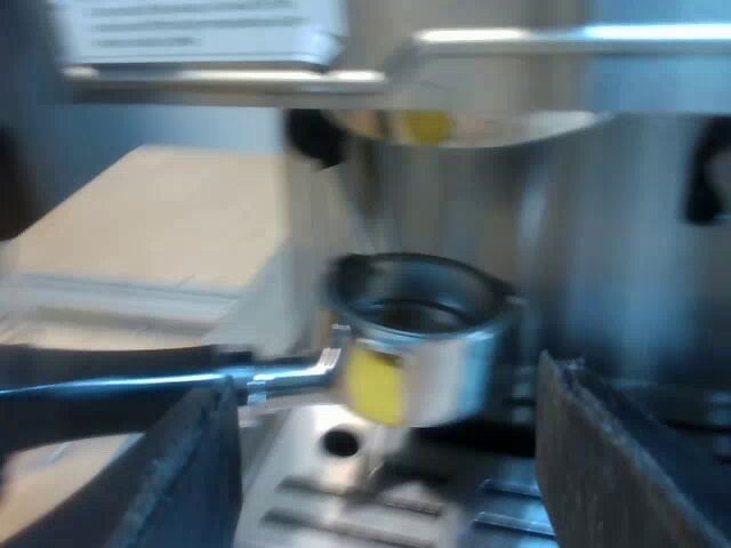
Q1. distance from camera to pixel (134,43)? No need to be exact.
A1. 6 inches

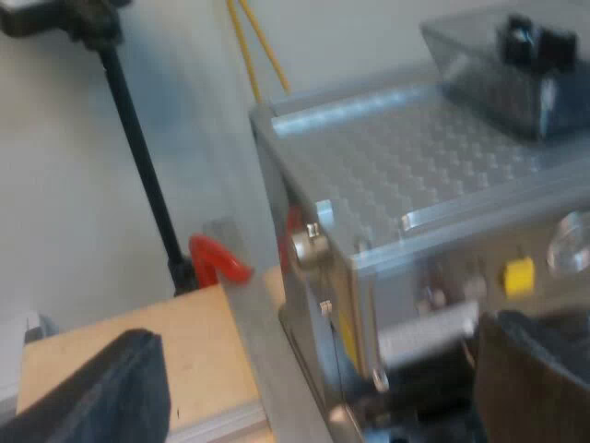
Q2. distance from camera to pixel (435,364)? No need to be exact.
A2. 22 inches

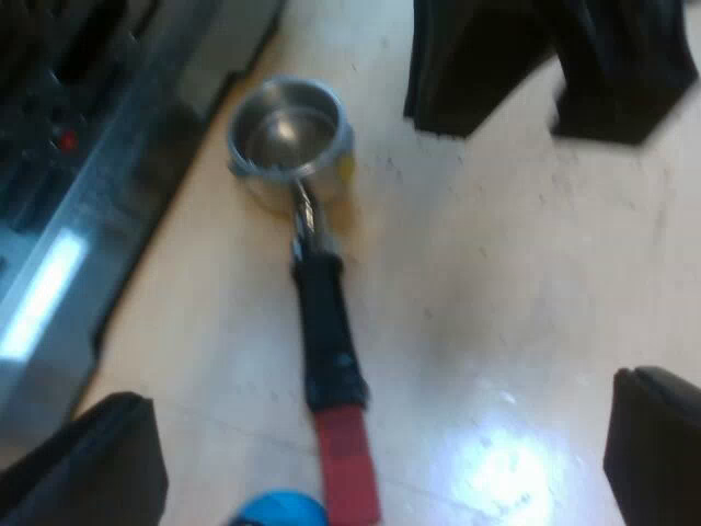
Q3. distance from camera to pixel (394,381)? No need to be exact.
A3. 12 inches

